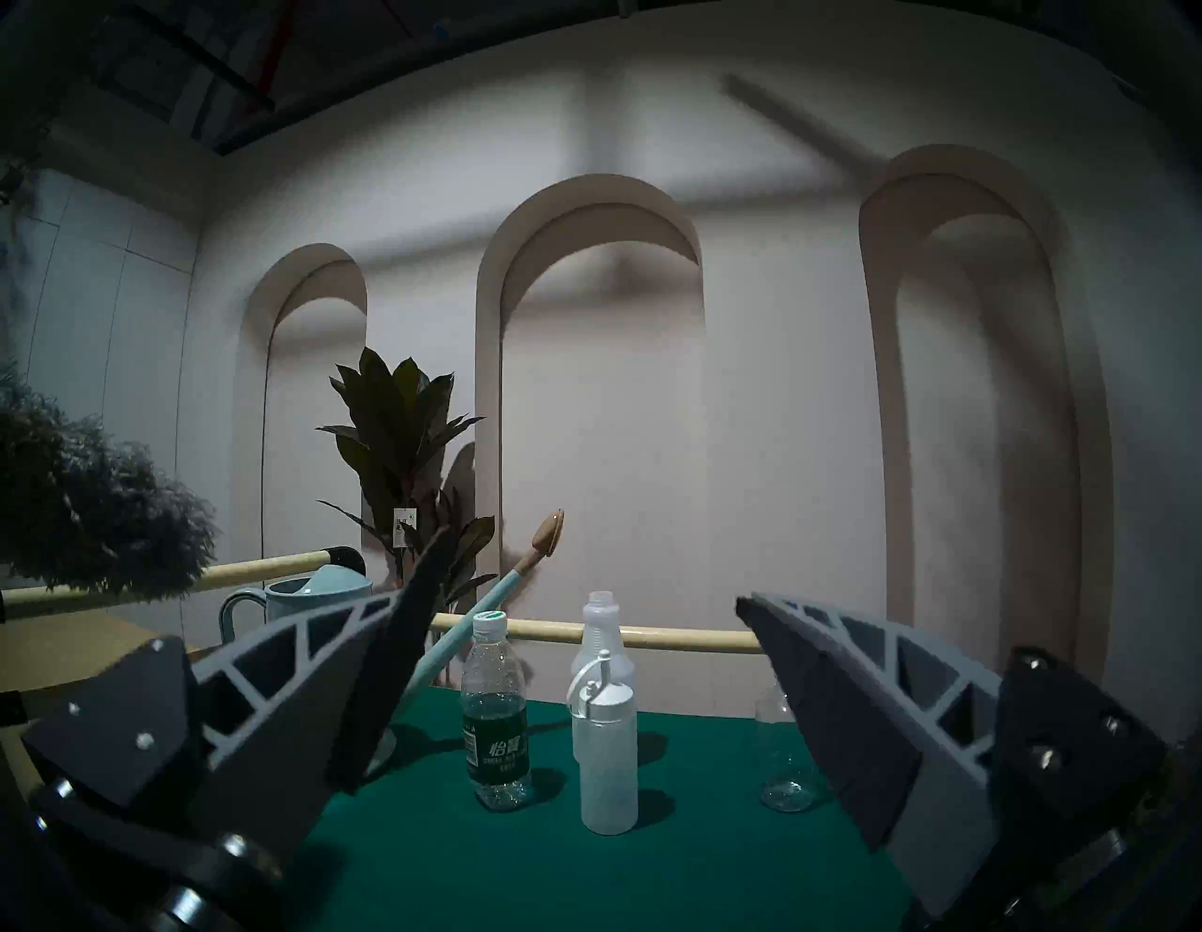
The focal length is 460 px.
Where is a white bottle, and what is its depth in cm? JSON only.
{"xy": [603, 703], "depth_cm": 37.3}
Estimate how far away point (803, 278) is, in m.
1.35
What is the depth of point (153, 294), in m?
1.79
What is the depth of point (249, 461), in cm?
200.1
